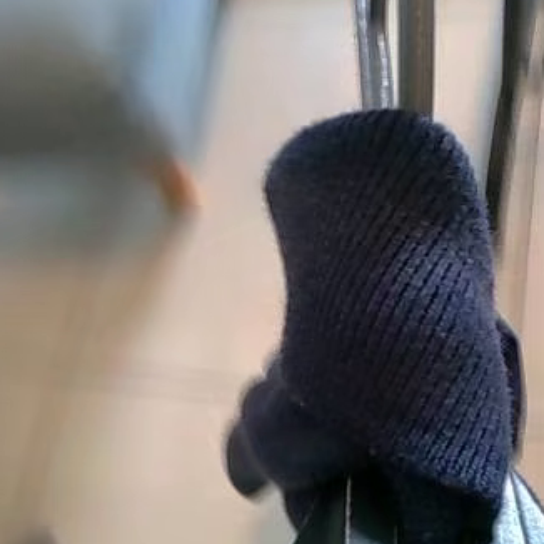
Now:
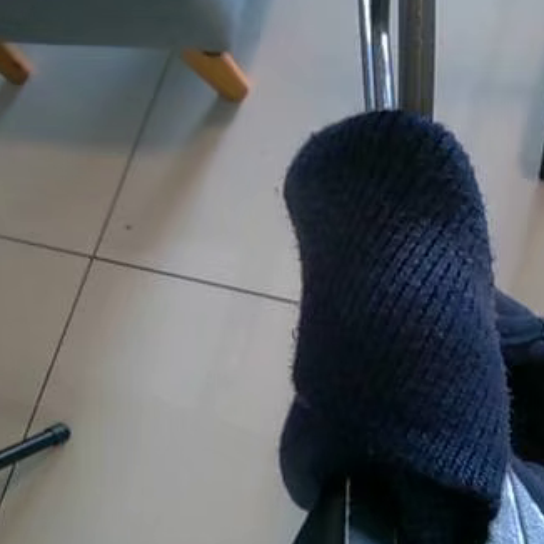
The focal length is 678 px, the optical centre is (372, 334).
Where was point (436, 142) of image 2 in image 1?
on the gripper
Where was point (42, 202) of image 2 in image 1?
[8, 321]
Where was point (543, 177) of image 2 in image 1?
hidden
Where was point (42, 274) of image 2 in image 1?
[14, 391]
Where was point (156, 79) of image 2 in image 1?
[109, 193]
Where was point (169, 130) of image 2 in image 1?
[126, 240]
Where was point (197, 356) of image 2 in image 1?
[175, 455]
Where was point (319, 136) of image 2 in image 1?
on the gripper
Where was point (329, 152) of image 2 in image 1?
on the gripper
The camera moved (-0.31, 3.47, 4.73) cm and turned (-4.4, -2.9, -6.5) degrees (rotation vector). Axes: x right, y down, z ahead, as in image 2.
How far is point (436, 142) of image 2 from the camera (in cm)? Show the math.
Match in image 1: it moves with the camera, so can't triangulate
Depth by eye ~ 8.2 cm
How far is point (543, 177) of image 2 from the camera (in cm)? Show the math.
Match in image 1: hidden, so can't triangulate
Depth by eye ~ 79.7 cm
